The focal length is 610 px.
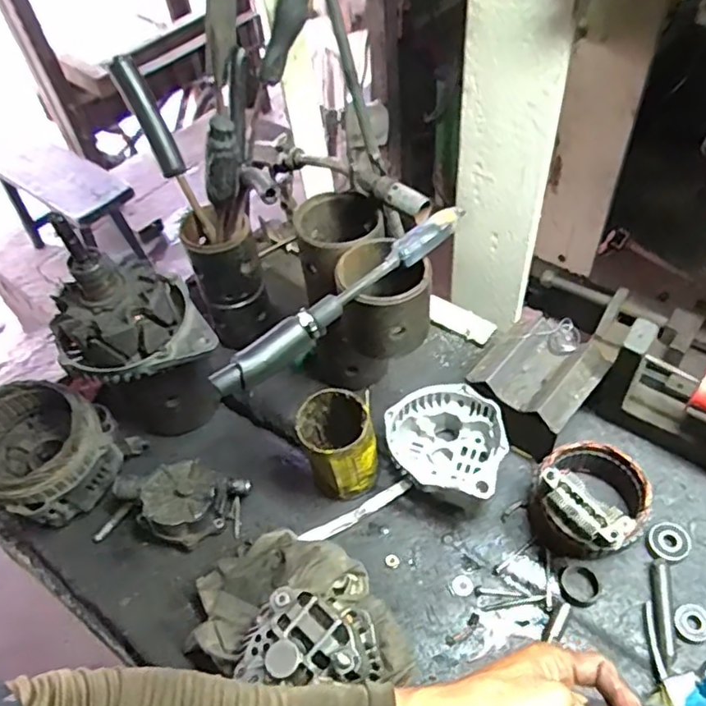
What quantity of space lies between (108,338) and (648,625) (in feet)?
1.947

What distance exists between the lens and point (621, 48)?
913mm

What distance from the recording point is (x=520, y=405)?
25.28 inches

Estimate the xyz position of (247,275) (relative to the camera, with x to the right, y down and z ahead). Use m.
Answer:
(-0.124, -0.089, 0.750)

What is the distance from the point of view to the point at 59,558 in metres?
0.677

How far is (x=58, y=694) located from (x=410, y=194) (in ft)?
1.601

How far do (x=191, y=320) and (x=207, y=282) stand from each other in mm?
102

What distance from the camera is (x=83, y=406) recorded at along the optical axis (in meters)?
0.671

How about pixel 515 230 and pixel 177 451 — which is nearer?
pixel 177 451

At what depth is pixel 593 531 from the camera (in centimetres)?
51.4

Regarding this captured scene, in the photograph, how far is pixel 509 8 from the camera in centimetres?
68.0

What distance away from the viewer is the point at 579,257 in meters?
1.191

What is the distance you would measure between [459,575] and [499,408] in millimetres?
184

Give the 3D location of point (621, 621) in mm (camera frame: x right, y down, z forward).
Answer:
(263, 264, 552)

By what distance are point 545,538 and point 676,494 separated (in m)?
0.161

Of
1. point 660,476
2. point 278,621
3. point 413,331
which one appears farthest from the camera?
point 660,476

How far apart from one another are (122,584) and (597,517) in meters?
0.495

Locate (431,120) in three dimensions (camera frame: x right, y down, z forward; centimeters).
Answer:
(26.5, -75.6, 208.1)

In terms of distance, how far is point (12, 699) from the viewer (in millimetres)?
295

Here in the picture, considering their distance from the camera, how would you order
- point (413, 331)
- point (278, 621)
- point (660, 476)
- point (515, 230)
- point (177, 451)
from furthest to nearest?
point (515, 230)
point (177, 451)
point (660, 476)
point (413, 331)
point (278, 621)

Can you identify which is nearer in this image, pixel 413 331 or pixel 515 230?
pixel 413 331

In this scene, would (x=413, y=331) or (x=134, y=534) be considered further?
(x=134, y=534)

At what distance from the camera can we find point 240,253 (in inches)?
28.29
